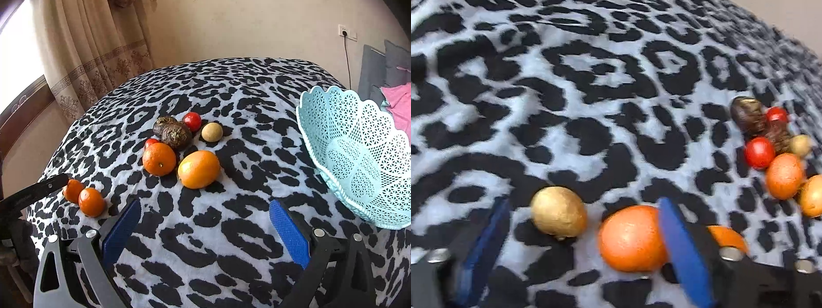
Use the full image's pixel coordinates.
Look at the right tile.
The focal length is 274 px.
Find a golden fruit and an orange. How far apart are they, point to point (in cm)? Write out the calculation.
Golden fruit: pixel (559, 212), depth ~ 12.9 cm
Orange: pixel (632, 237), depth ~ 12.0 cm
Offset across the image ~ 3.7 cm
Depth offset = 12.9 - 12.0 = 0.9 cm
Distance = sqrt(offset across the image**2 + depth offset**2) = sqrt(3.7**2 + 0.9**2) = 3.8 cm
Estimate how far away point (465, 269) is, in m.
0.067
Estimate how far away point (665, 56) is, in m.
0.267
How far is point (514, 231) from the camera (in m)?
0.133
